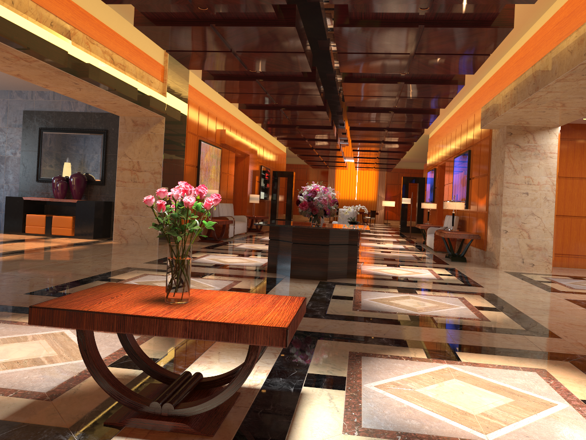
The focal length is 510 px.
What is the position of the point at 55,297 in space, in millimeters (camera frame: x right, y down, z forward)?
(-2356, 964, 5025)

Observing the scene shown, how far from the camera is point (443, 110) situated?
625 inches

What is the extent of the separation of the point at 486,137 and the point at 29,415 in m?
10.5

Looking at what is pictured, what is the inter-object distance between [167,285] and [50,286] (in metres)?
3.77

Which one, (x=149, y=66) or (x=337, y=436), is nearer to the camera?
(x=337, y=436)

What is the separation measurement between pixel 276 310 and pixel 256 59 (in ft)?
20.4

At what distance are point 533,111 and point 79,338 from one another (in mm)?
7882

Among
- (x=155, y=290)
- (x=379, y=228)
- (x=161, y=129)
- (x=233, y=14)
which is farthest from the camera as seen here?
(x=379, y=228)

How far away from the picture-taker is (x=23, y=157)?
1243cm

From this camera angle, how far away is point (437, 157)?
1807 cm

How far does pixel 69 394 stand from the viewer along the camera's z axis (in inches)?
104

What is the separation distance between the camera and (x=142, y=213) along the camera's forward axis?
1090 centimetres

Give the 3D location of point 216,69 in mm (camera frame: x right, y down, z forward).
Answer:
(-1329, -2243, 8753)

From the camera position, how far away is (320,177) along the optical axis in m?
34.8

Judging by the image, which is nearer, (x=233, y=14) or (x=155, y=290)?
(x=155, y=290)

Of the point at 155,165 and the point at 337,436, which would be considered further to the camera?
the point at 155,165

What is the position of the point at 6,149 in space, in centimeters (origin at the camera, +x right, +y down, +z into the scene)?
(-707, -123, 1252)

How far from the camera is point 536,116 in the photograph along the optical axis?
28.3ft

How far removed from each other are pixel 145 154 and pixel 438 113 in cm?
670

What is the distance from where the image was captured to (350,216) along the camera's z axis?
48.8 feet

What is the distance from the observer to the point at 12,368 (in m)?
2.96

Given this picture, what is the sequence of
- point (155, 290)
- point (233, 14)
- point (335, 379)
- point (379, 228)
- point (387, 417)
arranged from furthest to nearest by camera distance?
1. point (379, 228)
2. point (233, 14)
3. point (335, 379)
4. point (155, 290)
5. point (387, 417)

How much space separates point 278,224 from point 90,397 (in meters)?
4.49
